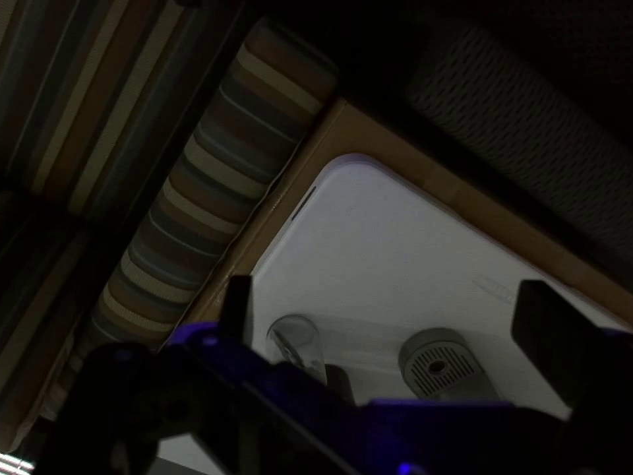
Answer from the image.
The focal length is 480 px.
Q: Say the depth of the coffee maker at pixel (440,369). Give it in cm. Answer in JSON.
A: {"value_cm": 72.1}
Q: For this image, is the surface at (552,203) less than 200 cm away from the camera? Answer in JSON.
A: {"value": true}
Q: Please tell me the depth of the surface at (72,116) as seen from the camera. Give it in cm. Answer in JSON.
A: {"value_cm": 79.9}
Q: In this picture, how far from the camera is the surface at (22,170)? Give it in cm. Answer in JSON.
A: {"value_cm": 83.2}
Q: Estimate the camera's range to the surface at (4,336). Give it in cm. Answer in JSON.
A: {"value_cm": 68.9}
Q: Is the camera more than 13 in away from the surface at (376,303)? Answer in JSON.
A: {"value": true}
